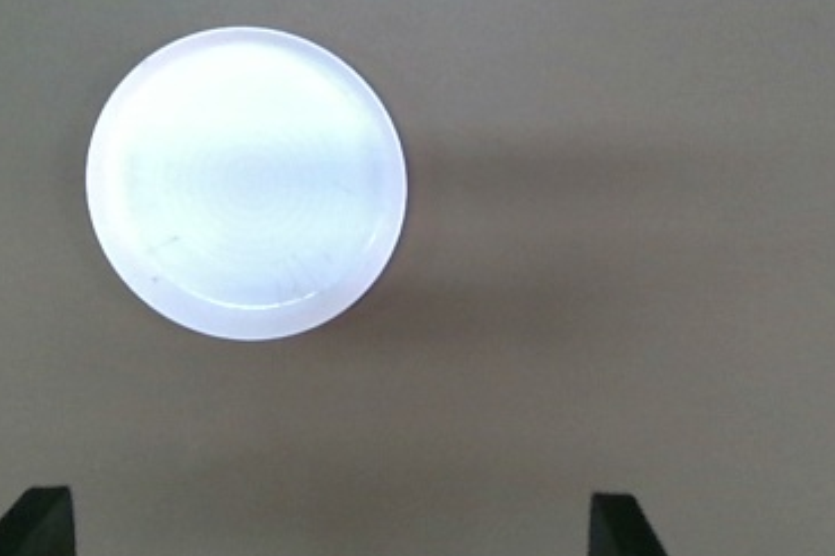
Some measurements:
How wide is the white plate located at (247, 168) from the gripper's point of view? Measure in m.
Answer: About 0.186 meters
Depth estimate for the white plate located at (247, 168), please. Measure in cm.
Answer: About 51.8 centimeters
